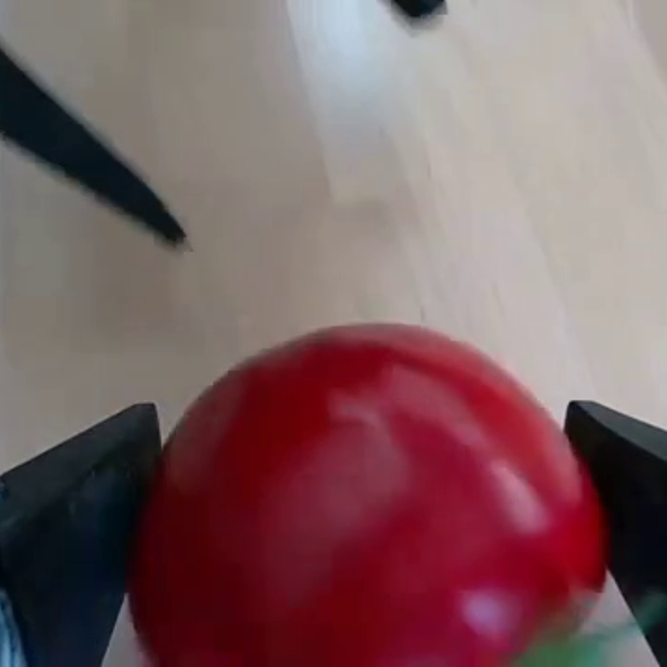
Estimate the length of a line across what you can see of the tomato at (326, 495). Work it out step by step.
True size ≈ 6.2 cm
Opposite edges: (151, 495), (593, 495)
Apparent size = 593 - 151 = 442 px
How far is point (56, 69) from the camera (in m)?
0.20
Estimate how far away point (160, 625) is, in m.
0.08
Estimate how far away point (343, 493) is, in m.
0.07
